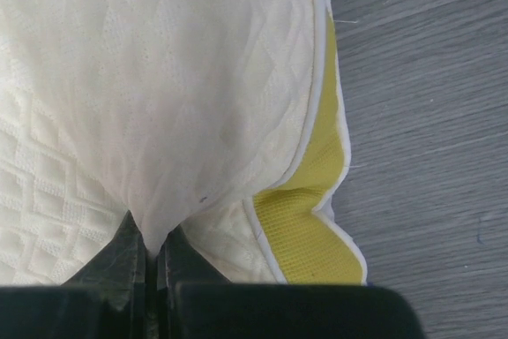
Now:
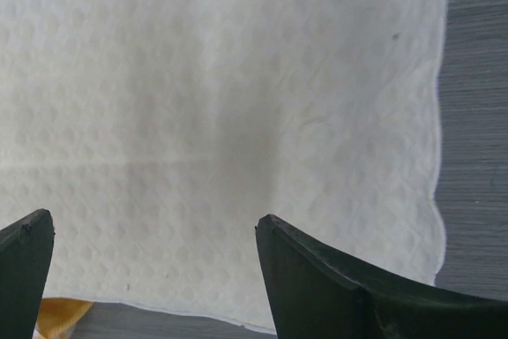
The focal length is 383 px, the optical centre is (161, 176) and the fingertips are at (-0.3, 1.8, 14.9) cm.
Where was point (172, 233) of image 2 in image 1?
out of view
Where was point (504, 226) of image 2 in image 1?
out of view
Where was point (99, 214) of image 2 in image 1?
out of view
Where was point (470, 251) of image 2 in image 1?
[475, 328]
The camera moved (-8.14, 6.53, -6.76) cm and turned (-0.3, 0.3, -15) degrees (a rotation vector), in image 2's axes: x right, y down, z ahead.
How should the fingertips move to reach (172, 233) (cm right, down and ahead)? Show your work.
In image 1: out of view, so can't triangulate
Depth by eye ≈ 22.8 cm
Right of the camera = (x - centre x) · depth / focal length = (172 - 161) · 22.8 / 383 = 0.7 cm
Down from the camera = (y - centre y) · depth / focal length = (233 - 176) · 22.8 / 383 = 3.4 cm
From the fingertips = (right, down, depth) - fingertips = (0.7, 3.4, 22.8) - (-0.3, 1.8, 14.9) = (1.0, 1.6, 7.9) cm
Between the fingers? no
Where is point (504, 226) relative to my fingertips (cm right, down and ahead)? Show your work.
In image 1: out of view, so can't triangulate
Depth by eye ≈ 25.9 cm
Right of the camera ≈ 23.5 cm
Down from the camera ≈ 3.5 cm
From the fingertips = (right, down, depth) - fingertips = (23.5, 3.5, 25.9) - (-0.3, 1.8, 14.9) = (23.8, 1.7, 11.0) cm
Between the fingers? no
